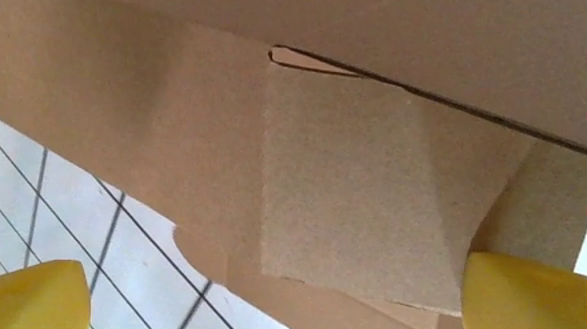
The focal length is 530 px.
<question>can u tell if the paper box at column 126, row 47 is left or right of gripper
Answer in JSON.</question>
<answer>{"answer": "left"}</answer>
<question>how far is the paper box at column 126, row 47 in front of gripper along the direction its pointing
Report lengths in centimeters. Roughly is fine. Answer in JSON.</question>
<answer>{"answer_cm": 4}</answer>
